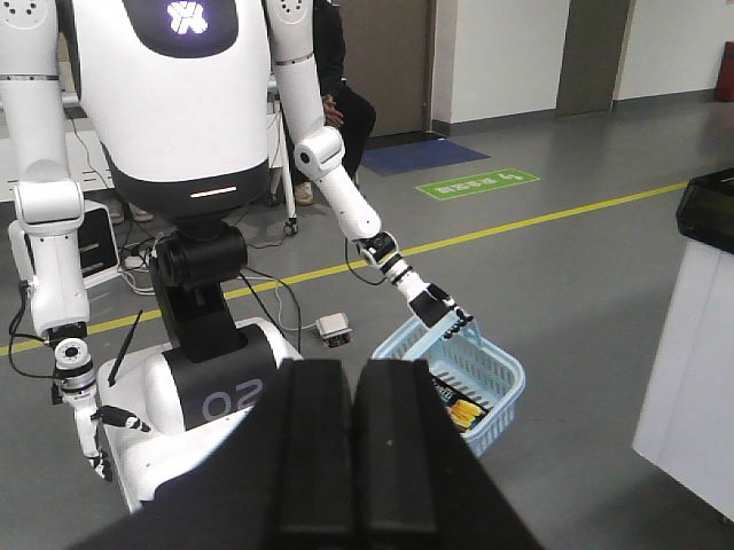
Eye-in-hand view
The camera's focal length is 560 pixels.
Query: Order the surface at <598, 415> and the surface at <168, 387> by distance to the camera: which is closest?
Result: surface at <168, 387>
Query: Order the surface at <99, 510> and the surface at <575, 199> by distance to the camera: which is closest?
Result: surface at <99, 510>
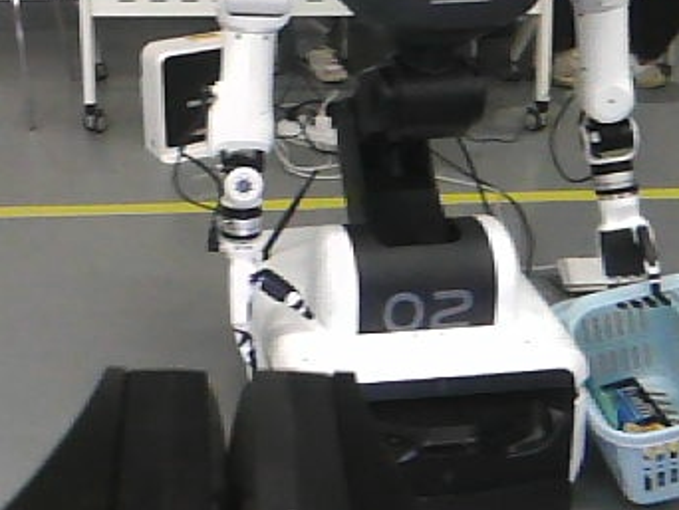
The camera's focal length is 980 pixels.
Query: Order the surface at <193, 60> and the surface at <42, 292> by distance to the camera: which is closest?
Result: surface at <42, 292>
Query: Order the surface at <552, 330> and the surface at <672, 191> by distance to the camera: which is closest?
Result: surface at <552, 330>
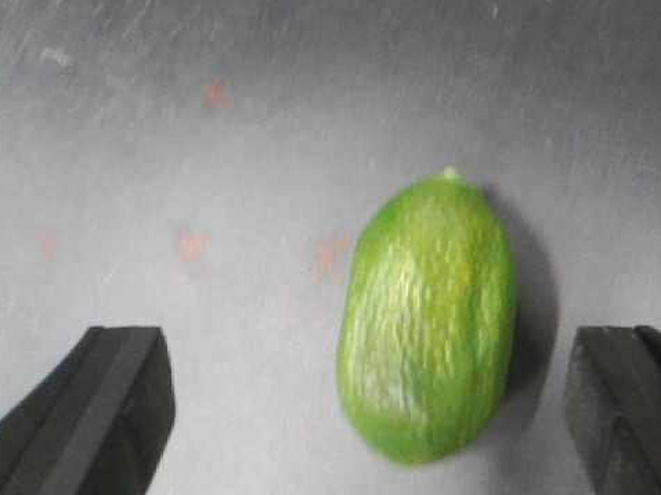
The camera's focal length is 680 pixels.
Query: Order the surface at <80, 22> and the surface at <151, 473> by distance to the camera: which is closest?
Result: surface at <151, 473>
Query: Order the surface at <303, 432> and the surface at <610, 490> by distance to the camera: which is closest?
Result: surface at <610, 490>
